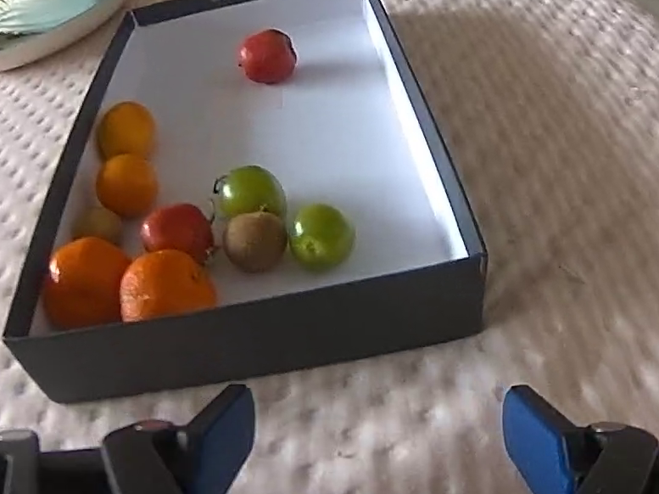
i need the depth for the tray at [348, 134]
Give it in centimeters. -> 32.9
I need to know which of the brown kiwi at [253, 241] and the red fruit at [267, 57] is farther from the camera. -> red fruit
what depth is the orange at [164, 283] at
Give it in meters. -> 0.216
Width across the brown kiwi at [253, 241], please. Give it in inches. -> 1.0
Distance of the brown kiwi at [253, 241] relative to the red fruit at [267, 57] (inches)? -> 6.1
